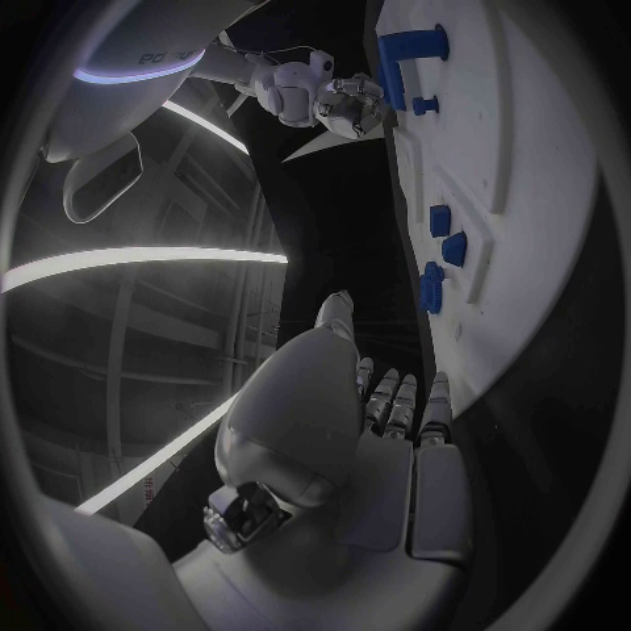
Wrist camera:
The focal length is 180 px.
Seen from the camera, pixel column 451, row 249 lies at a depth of 9.9 cm.
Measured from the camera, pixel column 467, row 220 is 8.4 cm away.
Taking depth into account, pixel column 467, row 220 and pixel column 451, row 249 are 2.0 cm apart.
